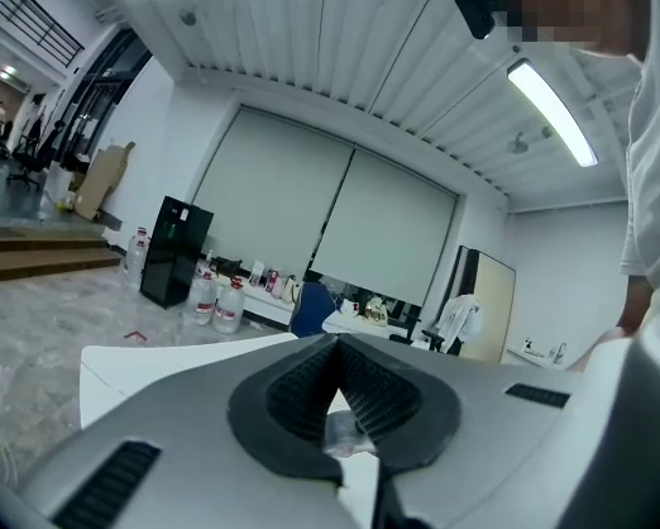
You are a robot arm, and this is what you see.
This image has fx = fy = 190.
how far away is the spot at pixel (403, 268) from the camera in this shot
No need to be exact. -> Roughly 9 ft
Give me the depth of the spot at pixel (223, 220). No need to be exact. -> Roughly 8 ft
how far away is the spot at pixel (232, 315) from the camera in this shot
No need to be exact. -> Roughly 6 ft
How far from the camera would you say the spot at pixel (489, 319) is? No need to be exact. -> Roughly 7 ft
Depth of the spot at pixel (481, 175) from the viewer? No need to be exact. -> Roughly 8 ft
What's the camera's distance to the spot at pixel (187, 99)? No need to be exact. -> Roughly 6 ft
